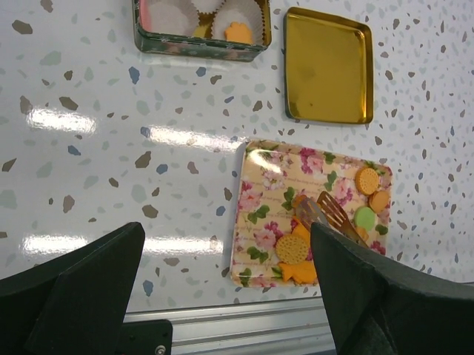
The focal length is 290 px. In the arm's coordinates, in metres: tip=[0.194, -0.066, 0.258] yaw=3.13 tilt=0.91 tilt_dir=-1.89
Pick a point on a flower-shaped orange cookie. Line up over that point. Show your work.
Flower-shaped orange cookie: pixel (238, 32)
Spot straight below the gripper: (163, 199)
Offset right in the picture ≈ 0.093 m
Offset up in the picture ≈ 0.231 m
Picture right, in the arm's axes = (cos(yaw), sin(yaw)) = (cos(3.13), sin(3.13)) = (-1.000, 0.012)
Picture up, in the arm's axes = (-sin(yaw), cos(yaw)) = (-0.012, -1.000)
Move = offset right * picture right + offset up * picture up = 0.093 * (-1.000, 0.012) + 0.231 * (-0.012, -1.000) = (-0.096, -0.230) m
New position = tip + move = (0.194, -0.066) + (-0.096, -0.230) = (0.098, -0.296) m
Distance to move = sqrt((-0.096)^2 + (-0.230)^2) = 0.249 m
Already lined up (within 0.02 m)? 0.249 >= 0.02, so no
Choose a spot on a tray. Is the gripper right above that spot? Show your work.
Tray: pixel (328, 47)
Spot straight below the gripper: (163, 199)
Offset right in the picture ≈ 0.266 m
Offset up in the picture ≈ 0.253 m
Picture right, in the arm's axes = (cos(yaw), sin(yaw)) = (cos(3.13), sin(3.13)) = (-1.000, 0.012)
Picture up, in the arm's axes = (-sin(yaw), cos(yaw)) = (-0.012, -1.000)
Move = offset right * picture right + offset up * picture up = 0.266 * (-1.000, 0.012) + 0.253 * (-0.012, -1.000) = (-0.269, -0.250) m
New position = tip + move = (0.194, -0.066) + (-0.269, -0.250) = (-0.075, -0.316) m
Distance to move = sqrt((-0.269)^2 + (-0.250)^2) = 0.367 m
Lined up (within 0.02 m)? 0.367 >= 0.02, so no
